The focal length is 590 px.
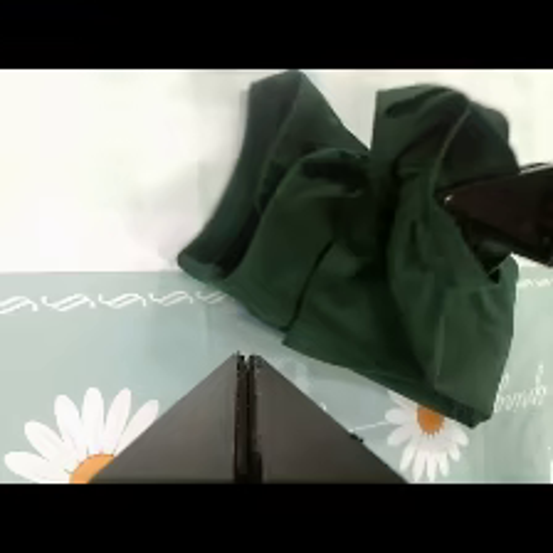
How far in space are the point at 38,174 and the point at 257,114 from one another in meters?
0.169

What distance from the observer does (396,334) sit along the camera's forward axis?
1.620 feet

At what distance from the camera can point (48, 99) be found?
356 mm

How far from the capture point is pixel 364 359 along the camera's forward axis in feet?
1.582

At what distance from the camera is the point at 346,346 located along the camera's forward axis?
1.548 ft

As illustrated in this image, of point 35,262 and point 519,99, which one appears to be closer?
point 35,262

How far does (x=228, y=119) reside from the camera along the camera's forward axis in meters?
0.428

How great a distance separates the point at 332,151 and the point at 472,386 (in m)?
0.258

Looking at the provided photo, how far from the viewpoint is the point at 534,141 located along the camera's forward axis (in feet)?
2.128

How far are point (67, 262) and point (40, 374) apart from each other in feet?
0.222

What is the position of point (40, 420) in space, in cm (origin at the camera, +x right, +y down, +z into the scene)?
(-12.6, 7.9, 34.6)

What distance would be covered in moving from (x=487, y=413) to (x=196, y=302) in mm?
331

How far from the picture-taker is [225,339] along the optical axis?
419 mm

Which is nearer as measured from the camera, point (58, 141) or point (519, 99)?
point (58, 141)

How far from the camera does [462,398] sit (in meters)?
0.543

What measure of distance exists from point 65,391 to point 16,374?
0.031m

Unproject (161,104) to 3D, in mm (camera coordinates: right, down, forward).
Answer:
(-64, -122, 398)

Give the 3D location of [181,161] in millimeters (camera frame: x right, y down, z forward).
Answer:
(-52, -85, 405)

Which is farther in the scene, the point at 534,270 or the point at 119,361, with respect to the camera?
the point at 534,270

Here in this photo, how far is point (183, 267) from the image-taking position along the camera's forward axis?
0.402m

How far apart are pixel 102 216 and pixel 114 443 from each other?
14.3cm
